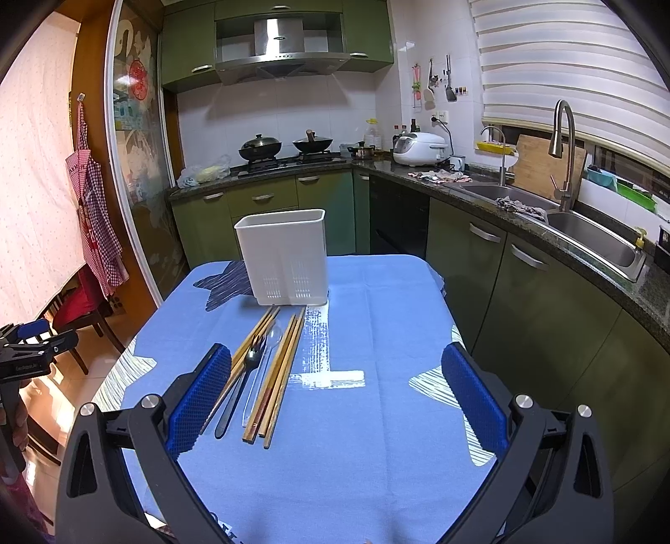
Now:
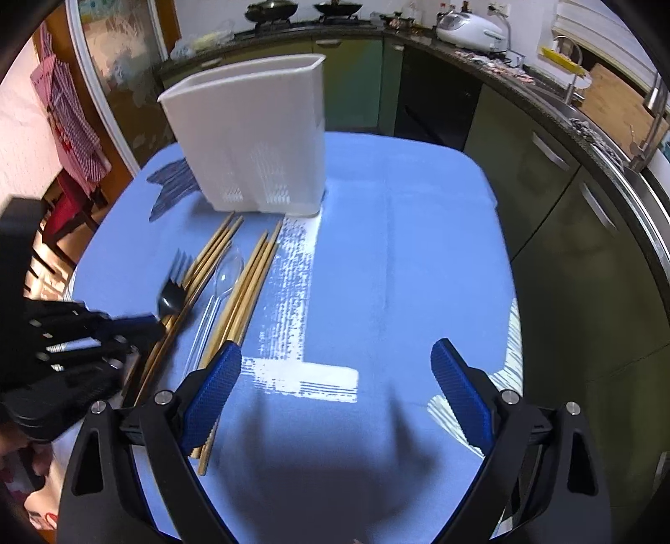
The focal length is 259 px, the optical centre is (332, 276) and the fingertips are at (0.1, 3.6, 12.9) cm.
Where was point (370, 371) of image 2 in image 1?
[371, 370]
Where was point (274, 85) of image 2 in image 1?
[304, 229]
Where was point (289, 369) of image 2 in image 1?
[323, 376]
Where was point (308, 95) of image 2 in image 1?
[320, 235]
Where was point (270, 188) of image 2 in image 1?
[299, 289]
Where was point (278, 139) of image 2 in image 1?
[305, 259]
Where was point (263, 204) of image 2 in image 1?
[293, 299]
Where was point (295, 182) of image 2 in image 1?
[314, 284]
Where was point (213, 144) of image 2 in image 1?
[267, 260]
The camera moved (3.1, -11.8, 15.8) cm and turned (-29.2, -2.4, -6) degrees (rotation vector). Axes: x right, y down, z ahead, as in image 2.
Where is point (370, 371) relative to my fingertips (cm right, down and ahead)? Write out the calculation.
Same point in image 1: (371, 370)
Lens distortion: small
With the camera's turn undone = (371, 370) rotated by (29.2, 2.4, 6) degrees = (377, 238)
Parallax in y = 238 - 371 = -133 px
Pixels from centre = 238 - 276 = -38 px
Depth = (focal length · move down - pixels from centre · move ahead) / parallax = (259 · (-11.8) - (-38) · 15.8) / (-133) = (-3056.2 - (-600.4)) / (-133) = -2455.8 / (-133) = 18.5 cm
Right of the camera ≈ 2.9 cm
Down from the camera ≈ 7.2 cm
Offset = (right, down, depth) - fingertips = (2.9, 7.2, 18.5) - (0.1, 3.6, 12.9) = (2.8, 3.6, 5.6) cm
Between the fingers? no
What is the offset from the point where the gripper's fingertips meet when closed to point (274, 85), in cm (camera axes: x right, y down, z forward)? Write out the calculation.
Same point in image 1: (304, 229)
Lens distortion: too large to triangulate
Estimated depth ≈ 14.1 cm
Right of the camera ≈ -4.1 cm
Down from the camera ≈ -13.4 cm
Offset = (right, down, depth) - fingertips = (-4.1, -13.4, 14.1) - (0.1, 3.6, 12.9) = (-4.2, -17.0, 1.2) cm
Between the fingers? no
